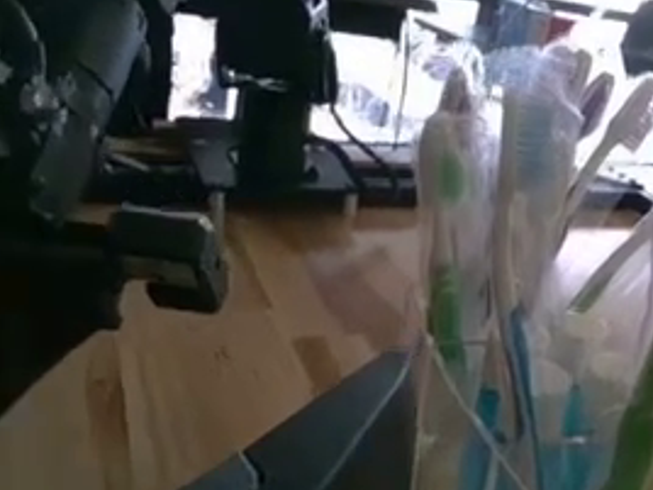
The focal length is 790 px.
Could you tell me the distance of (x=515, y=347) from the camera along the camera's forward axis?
0.754 ft

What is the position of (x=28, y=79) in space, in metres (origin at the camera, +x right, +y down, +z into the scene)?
(-0.098, -0.056, 0.295)

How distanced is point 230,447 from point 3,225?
0.434ft

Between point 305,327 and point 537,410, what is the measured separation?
0.854ft

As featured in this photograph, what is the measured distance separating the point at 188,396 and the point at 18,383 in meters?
0.106

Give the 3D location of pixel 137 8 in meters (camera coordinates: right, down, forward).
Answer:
(-0.082, -0.107, 0.383)

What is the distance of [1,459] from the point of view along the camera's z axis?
35.0 centimetres

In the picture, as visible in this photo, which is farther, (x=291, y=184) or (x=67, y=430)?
(x=291, y=184)

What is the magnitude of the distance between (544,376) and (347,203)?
17.37 inches

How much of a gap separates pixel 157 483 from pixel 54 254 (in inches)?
4.10

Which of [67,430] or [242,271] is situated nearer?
[67,430]

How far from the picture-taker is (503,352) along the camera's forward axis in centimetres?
23.3

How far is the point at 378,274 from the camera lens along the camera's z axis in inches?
21.89

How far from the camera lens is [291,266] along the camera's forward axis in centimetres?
55.2

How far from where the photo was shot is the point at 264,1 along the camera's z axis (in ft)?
1.973

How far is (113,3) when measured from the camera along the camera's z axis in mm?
365

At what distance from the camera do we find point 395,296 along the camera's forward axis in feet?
1.722

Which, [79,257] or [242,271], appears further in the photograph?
[242,271]

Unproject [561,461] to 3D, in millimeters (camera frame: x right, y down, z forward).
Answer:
(68, 63, 221)

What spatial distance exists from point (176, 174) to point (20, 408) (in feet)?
0.932

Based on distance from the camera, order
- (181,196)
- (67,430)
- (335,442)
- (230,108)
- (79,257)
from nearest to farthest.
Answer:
(335,442)
(79,257)
(67,430)
(181,196)
(230,108)

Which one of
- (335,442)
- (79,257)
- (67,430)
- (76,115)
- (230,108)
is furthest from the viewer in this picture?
(230,108)

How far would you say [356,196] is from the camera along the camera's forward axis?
0.664 meters
